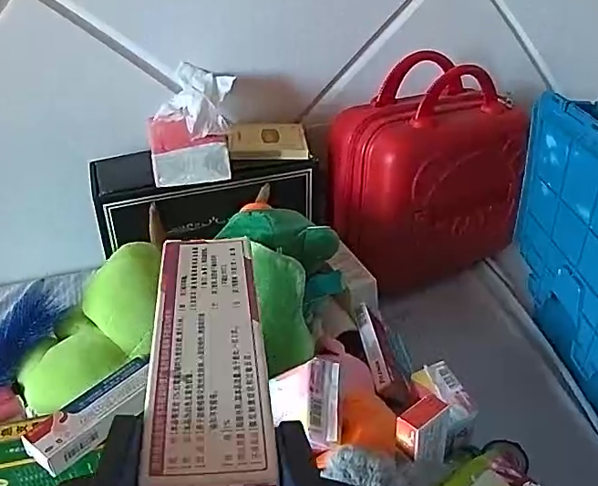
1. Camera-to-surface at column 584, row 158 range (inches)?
20.0
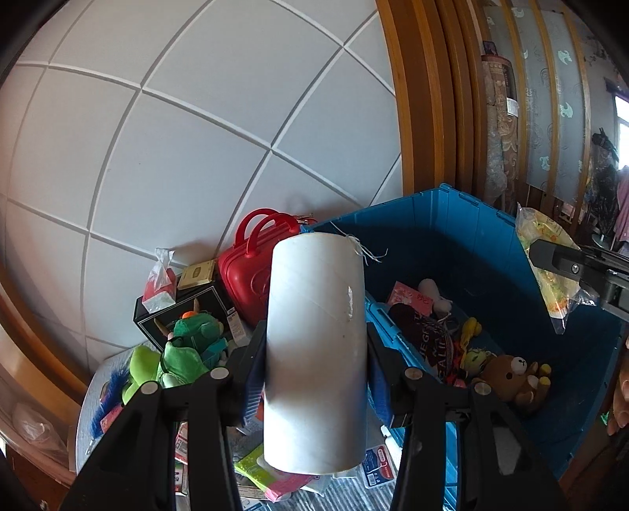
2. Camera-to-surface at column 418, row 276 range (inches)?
25.7
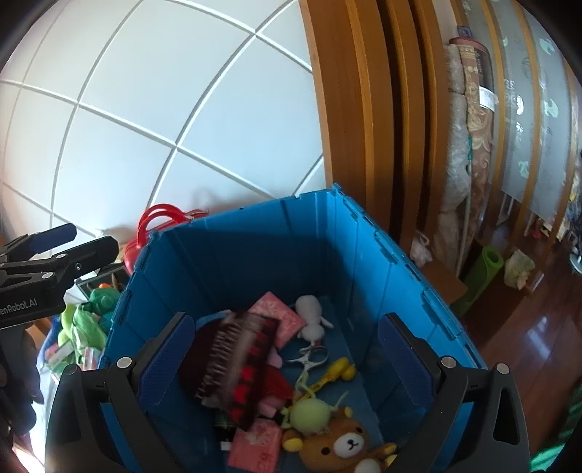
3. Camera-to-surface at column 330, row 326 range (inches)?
19.5
